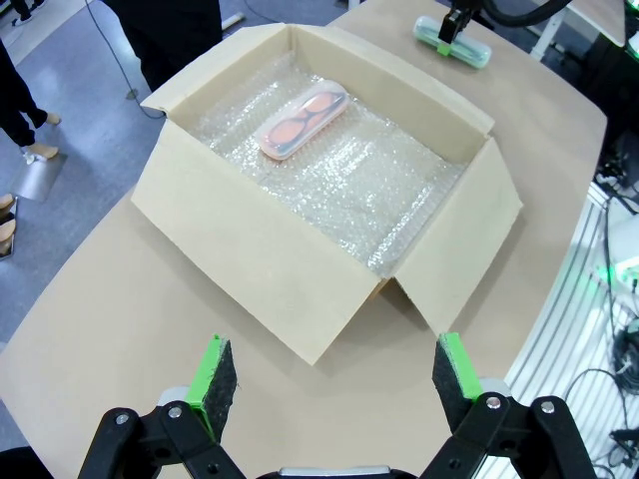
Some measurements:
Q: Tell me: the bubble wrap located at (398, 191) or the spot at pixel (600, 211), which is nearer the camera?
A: The bubble wrap located at (398, 191)
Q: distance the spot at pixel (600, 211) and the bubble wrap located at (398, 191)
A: Around 0.592 metres
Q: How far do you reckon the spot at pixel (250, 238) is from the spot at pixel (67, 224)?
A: Around 1.492 metres
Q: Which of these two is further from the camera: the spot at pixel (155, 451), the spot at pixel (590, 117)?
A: The spot at pixel (590, 117)
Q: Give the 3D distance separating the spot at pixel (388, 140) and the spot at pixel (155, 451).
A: Around 0.523 metres
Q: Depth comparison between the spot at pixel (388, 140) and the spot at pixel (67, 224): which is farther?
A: The spot at pixel (67, 224)
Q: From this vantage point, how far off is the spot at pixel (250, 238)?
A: Around 0.405 metres
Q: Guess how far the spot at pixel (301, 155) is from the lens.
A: Around 0.519 metres
